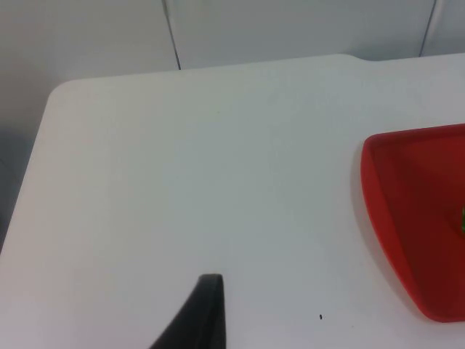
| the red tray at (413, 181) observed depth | 0.56 m |
